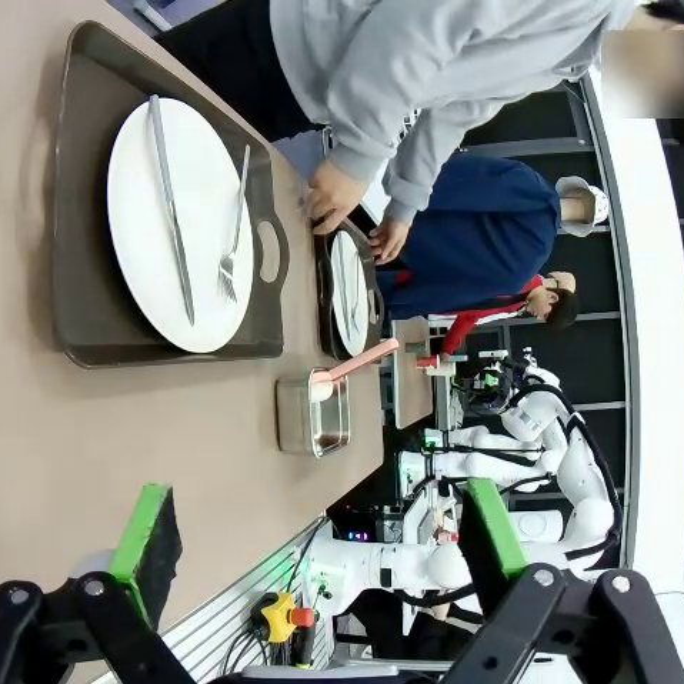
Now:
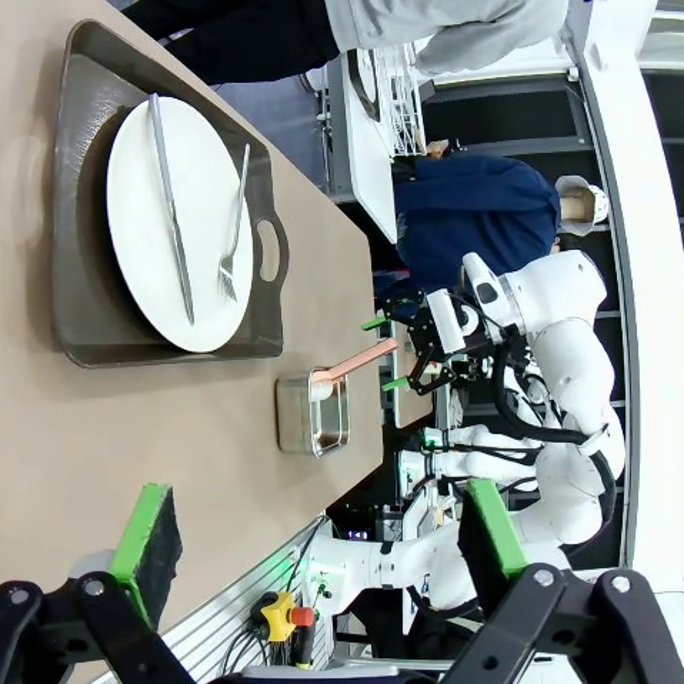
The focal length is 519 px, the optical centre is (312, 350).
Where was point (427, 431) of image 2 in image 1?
[428, 432]
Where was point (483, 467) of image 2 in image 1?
[483, 468]
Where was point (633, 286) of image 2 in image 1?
[633, 285]
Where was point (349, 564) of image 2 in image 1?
[349, 565]
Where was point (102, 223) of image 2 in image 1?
[102, 224]
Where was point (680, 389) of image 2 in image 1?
[680, 389]
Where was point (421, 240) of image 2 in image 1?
[422, 241]
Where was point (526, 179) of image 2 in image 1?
[526, 180]
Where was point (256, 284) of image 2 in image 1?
[256, 285]
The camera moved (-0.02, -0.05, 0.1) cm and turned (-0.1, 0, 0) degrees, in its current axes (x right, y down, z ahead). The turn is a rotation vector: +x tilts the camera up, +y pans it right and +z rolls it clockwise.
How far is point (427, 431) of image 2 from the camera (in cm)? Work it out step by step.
In image 1: (428, 432)
Lens distortion: small
With the camera's turn undone = (428, 432) rotated by (0.1, 0, 0) degrees = (428, 431)
Parallax in x = 428 - 427 = 1 px, too small to triangulate
Depth: about 286.8 cm
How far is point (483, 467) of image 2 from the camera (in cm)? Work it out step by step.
In image 1: (483, 468)
Lens distortion: too large to triangulate
Depth: about 213.2 cm
